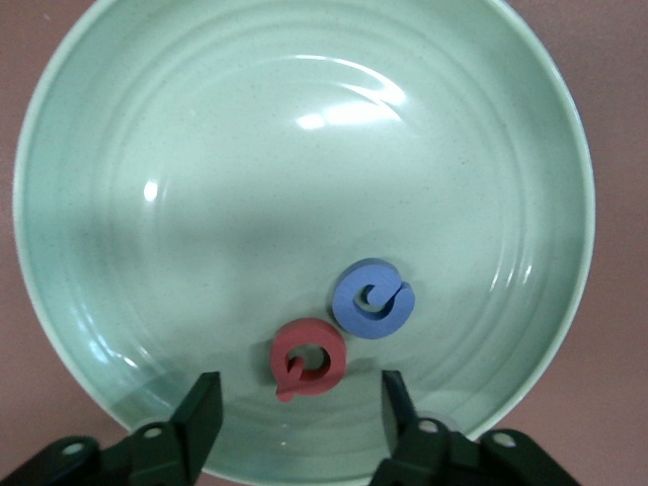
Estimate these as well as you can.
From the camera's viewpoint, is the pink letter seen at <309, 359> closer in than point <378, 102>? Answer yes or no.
No.

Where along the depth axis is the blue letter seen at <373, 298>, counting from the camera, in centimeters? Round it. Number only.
15

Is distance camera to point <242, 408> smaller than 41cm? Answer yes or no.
Yes.

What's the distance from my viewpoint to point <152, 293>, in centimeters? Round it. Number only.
16

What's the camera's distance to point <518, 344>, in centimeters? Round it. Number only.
15

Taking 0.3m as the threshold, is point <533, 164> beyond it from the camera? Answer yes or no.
No.

